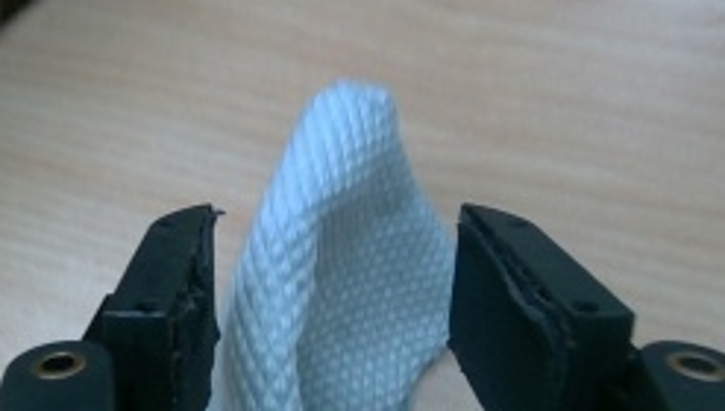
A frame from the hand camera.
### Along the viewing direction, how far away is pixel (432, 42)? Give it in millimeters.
About 234 millimeters

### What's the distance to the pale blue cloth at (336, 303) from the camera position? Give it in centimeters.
About 13.5 centimeters

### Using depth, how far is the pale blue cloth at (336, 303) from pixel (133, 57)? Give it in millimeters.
About 132 millimeters

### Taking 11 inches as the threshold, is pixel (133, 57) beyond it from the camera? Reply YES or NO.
NO

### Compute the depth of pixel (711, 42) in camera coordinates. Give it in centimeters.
About 24.8 centimeters

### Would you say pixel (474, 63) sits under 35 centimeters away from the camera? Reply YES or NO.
YES

